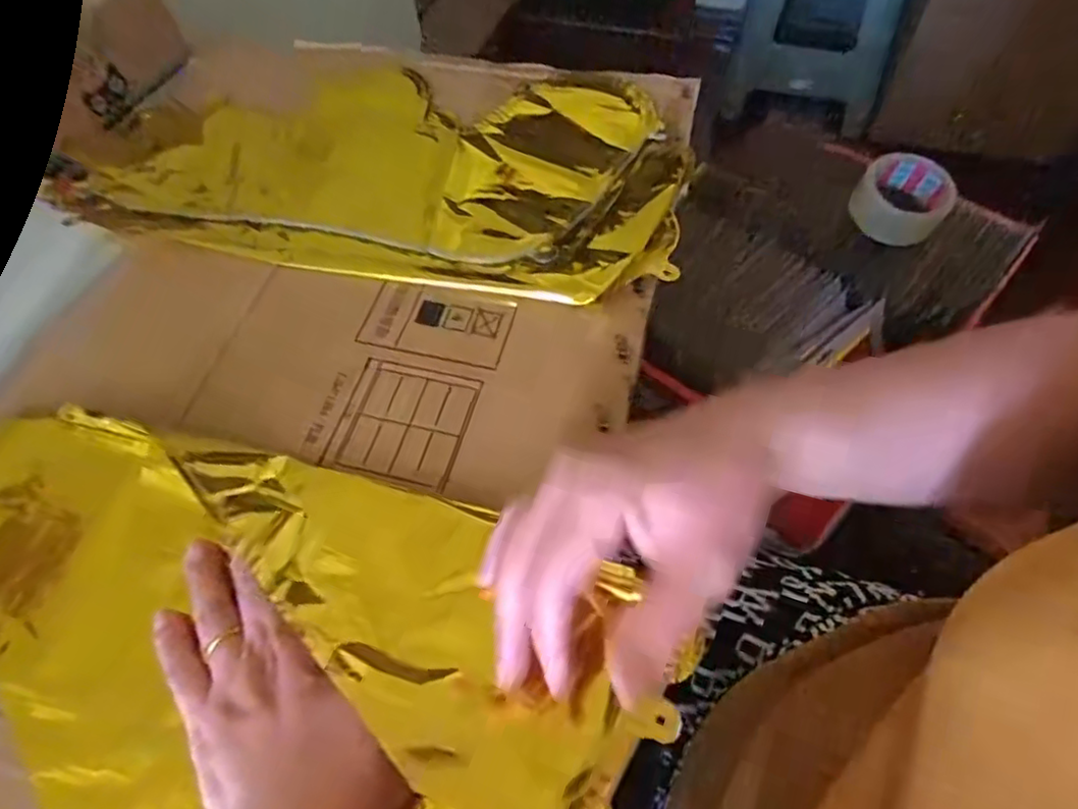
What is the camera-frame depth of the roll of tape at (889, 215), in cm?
74.0
